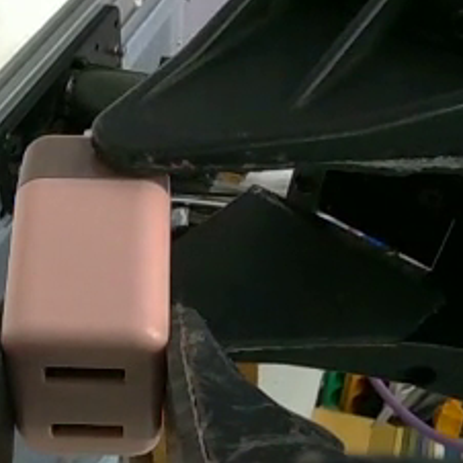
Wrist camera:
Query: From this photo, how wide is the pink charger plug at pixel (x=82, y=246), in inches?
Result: 1.0
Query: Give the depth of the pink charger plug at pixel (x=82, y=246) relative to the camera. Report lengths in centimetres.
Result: 12.8
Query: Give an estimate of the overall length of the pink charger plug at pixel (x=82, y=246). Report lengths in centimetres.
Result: 5.0
